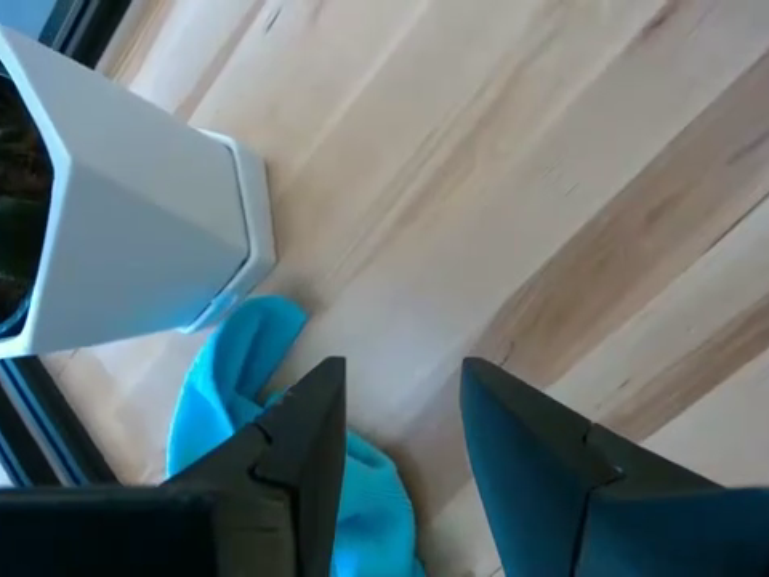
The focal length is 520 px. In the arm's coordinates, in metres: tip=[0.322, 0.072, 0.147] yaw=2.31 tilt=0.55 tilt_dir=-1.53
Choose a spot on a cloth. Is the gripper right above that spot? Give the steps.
Cloth: at (249, 345)
Spot straight below the gripper: (523, 329)
Error right in the picture ≈ -0.150 m
Error up in the picture ≈ -0.010 m
Picture right, in the arm's axes = (cos(yaw), sin(yaw)) = (cos(2.31), sin(2.31)) = (-0.674, 0.739)
Picture up, in the arm's axes = (-sin(yaw), cos(yaw)) = (-0.739, -0.674)
Move = error right × picture right + error up × picture up = -0.150 × (-0.674, 0.739) + (-0.010) × (-0.739, -0.674) = (0.108, -0.104) m
New position = tip + move = (0.322, 0.072) + (0.108, -0.104) = (0.430, -0.032) m
Length of the move = √(0.108² + (-0.104)²) = 0.150 m
Lined up (within 0.02 m)? 0.150 ≥ 0.02, so no
